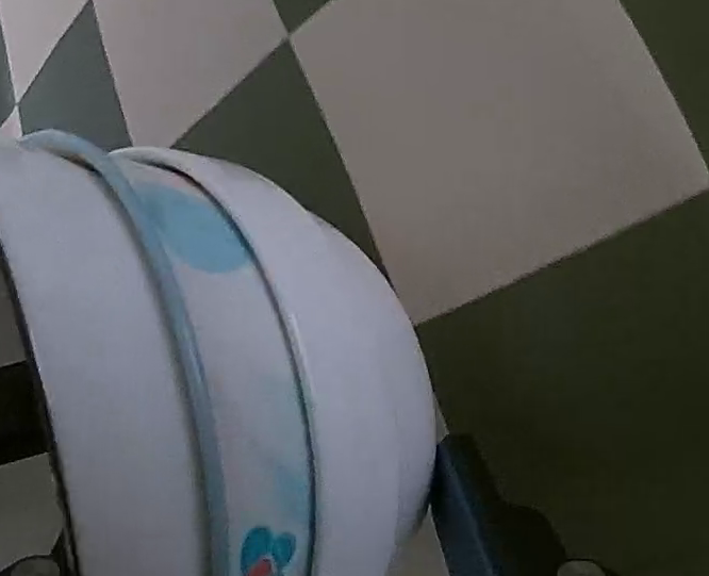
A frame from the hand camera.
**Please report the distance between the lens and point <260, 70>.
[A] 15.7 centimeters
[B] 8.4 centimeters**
[A]

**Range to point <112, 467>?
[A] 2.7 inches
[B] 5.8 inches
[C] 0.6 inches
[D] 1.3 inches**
[A]

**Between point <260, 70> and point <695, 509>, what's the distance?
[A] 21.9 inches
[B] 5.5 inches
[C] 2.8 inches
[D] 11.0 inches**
[B]

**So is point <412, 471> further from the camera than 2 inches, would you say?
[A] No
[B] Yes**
[B]

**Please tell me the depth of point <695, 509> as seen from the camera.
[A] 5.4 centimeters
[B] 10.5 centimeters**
[B]

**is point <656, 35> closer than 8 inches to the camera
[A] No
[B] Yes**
[B]

